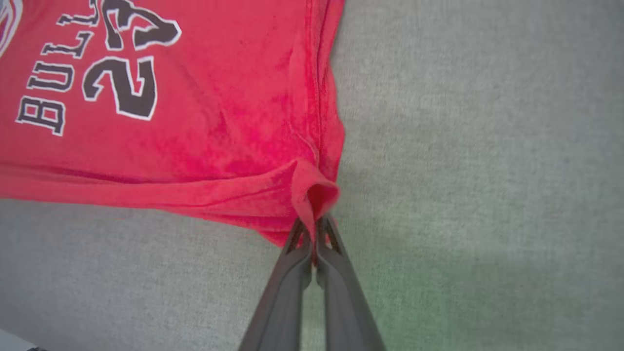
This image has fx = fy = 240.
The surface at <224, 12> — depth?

Estimated at 0.169 metres.

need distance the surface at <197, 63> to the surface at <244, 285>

Best guess: 0.150 metres.

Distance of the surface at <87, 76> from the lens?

It's about 0.181 metres away.

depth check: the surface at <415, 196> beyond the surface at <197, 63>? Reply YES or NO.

NO

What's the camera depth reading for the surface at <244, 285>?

Somewhere near 0.140 metres.

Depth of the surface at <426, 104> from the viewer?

Roughly 0.141 metres.

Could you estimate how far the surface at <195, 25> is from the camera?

Roughly 0.171 metres from the viewpoint.

